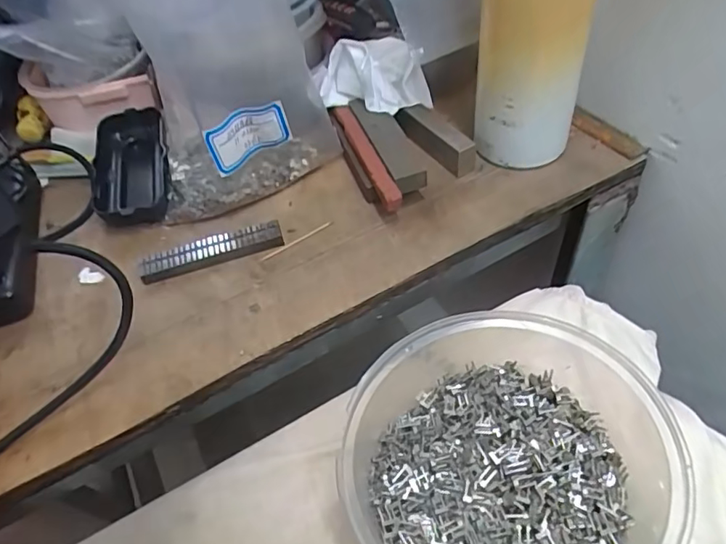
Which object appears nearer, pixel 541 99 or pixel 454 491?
pixel 454 491

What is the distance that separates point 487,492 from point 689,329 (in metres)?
0.313

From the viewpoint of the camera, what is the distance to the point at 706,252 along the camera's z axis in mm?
418

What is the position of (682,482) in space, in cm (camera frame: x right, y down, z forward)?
(12.6, 8.4, 21.6)

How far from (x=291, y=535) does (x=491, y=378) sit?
0.433 ft

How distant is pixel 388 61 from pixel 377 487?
0.322m

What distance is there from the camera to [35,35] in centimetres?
41.8

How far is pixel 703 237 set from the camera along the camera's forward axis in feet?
1.360

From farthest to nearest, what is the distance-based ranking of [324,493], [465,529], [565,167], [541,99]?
[565,167] > [541,99] > [324,493] > [465,529]

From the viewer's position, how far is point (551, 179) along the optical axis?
0.398 metres

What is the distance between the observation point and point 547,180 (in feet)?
1.309

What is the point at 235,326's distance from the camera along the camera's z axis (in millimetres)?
341

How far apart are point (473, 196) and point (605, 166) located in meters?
0.099

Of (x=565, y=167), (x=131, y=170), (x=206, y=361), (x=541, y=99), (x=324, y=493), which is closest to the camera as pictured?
(x=324, y=493)

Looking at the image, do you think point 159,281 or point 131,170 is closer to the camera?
point 159,281

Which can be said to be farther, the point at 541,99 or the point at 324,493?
the point at 541,99

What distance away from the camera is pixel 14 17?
42.0 centimetres

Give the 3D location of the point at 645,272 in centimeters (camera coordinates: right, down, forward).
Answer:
(23.7, 0.0, 45.9)

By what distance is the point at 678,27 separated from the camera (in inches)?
13.62

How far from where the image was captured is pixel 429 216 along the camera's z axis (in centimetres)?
39.0

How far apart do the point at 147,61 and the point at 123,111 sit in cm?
4.7

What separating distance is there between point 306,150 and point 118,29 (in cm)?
18.2

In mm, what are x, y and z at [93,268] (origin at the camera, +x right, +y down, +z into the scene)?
(-188, -2, 381)
